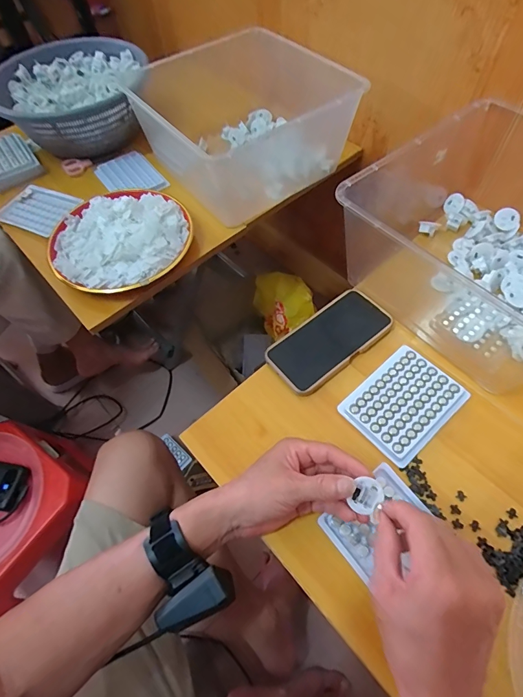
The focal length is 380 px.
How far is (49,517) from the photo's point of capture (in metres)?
0.58

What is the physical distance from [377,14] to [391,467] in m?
0.59

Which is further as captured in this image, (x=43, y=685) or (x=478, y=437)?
(x=478, y=437)

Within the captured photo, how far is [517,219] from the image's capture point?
1.749 feet

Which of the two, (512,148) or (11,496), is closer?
(512,148)

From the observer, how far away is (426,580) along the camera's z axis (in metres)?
0.24

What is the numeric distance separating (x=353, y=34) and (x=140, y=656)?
86.3cm

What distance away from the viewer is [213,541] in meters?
0.35

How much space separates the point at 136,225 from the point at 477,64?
0.49 m

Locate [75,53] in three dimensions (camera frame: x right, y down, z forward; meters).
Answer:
(-0.304, -0.482, 0.620)

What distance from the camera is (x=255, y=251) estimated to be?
3.807 ft

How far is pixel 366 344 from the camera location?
1.593ft

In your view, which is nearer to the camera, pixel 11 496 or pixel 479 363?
pixel 479 363

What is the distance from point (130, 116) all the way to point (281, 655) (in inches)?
36.22

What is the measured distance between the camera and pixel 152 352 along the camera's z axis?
94.9 cm

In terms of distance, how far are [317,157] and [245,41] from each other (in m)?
0.20

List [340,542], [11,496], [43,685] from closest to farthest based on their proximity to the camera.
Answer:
[43,685]
[340,542]
[11,496]

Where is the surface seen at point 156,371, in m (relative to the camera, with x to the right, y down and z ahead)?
(-0.274, 0.060, 0.989)

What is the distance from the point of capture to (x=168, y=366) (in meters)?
1.01

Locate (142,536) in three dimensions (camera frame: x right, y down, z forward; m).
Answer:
(-0.110, 0.175, 0.352)

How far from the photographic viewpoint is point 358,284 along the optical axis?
539 millimetres

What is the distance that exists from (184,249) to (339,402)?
0.31 meters

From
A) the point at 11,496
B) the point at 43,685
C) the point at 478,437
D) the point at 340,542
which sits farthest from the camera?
the point at 11,496
